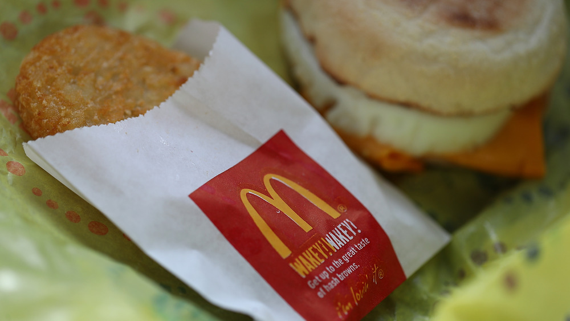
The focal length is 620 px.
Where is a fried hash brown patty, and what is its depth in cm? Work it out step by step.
Location: (95, 78)
Endpoints: (16, 94), (196, 60)
Span in pixels = √((196 − 16)² + (94 − 60)²) = 183 px
True span ≈ 6.2 cm
Distance = focal length × true span / span in pixels = 620 × 6.2 / 183 = 21.0 cm
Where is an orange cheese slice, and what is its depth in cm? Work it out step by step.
Location: (486, 158)
Endpoints: (347, 145), (542, 143)
Span in pixels = √((542 − 347)² + (145 − 143)²) = 195 px
True span ≈ 8.1 cm
Distance = focal length × true span / span in pixels = 620 × 8.1 / 195 = 25.8 cm
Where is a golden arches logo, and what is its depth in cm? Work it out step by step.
Location: (283, 208)
Endpoints: (244, 205), (340, 214)
Span in pixels = √((340 − 244)² + (214 − 205)²) = 96 px
True span ≈ 3.0 cm
Distance = focal length × true span / span in pixels = 620 × 3.0 / 96 = 19.4 cm
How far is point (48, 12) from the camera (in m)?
0.238
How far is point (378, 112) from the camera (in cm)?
24.1
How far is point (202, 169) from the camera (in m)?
0.194
